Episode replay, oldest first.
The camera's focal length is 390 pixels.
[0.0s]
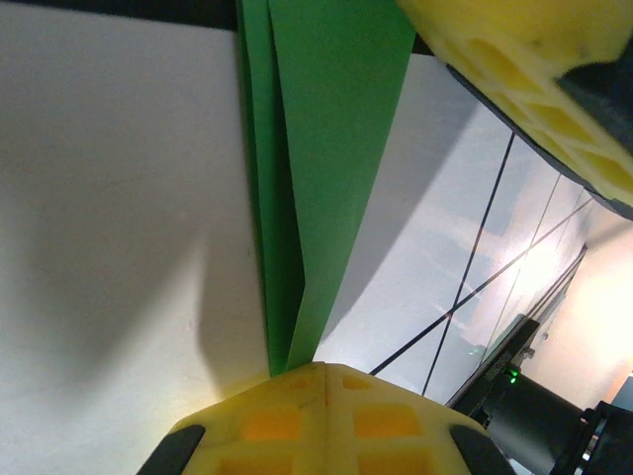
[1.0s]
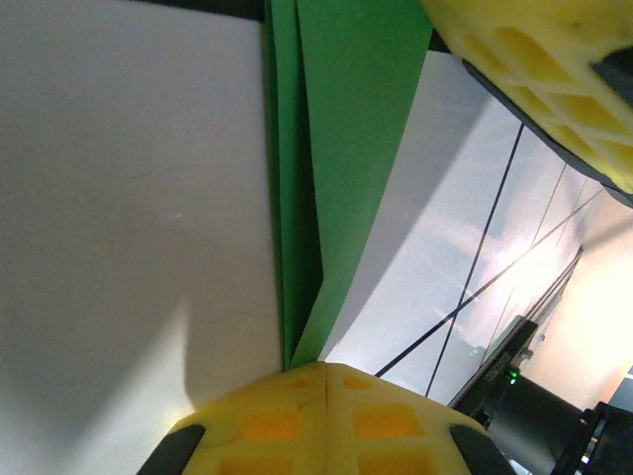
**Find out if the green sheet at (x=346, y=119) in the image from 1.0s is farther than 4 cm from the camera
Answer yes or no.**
yes

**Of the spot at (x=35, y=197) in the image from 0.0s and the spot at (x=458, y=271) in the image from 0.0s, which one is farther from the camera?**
The spot at (x=458, y=271) in the image from 0.0s is further.

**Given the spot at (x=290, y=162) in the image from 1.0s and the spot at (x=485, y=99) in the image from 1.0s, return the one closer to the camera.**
The closer one is the spot at (x=290, y=162) in the image from 1.0s.

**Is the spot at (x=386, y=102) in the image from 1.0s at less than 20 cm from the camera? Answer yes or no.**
yes

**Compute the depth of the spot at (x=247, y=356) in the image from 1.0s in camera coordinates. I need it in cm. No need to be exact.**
About 8 cm from the camera.

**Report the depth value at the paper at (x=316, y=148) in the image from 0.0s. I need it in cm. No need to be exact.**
Depth: 7 cm.

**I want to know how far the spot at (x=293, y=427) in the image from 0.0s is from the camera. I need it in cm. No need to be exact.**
That's 7 cm.

